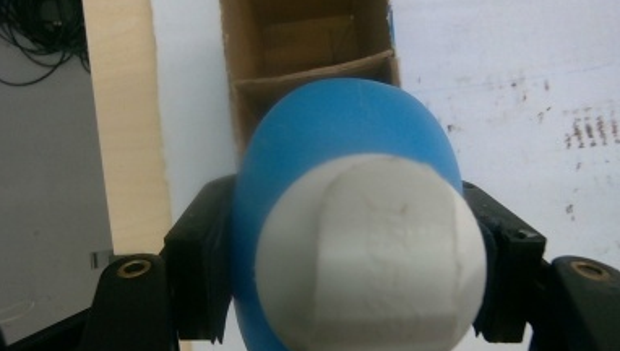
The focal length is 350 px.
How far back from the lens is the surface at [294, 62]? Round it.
approx. 36 cm
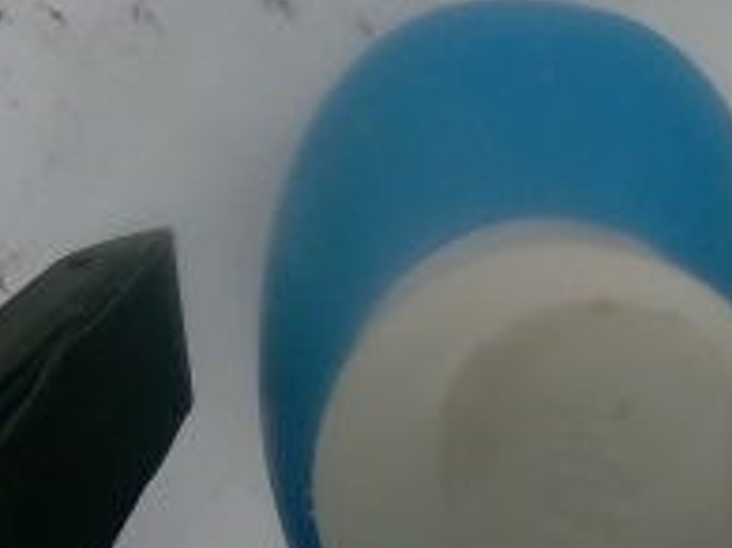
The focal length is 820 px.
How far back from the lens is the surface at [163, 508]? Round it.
approx. 27 cm
